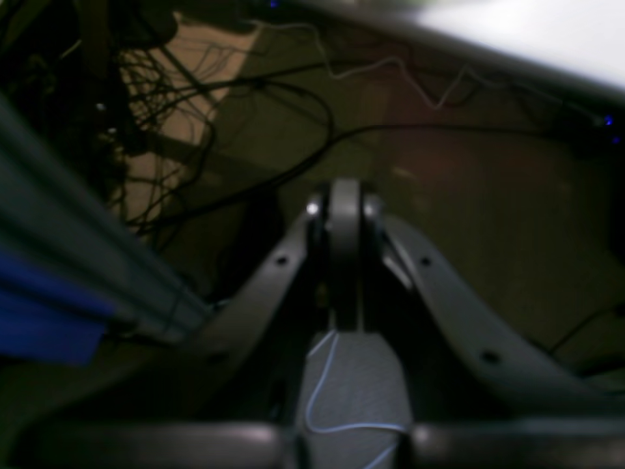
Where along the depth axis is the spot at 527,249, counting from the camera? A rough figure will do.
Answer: 36 in from the camera.
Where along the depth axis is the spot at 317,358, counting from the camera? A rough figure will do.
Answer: 32 in from the camera.
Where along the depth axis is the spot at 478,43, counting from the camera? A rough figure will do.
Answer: 7 in from the camera.
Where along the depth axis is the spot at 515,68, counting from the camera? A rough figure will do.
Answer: 7 in from the camera.
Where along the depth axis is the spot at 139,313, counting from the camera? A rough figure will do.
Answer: 15 in from the camera.
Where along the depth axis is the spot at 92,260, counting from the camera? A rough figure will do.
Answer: 11 in from the camera.
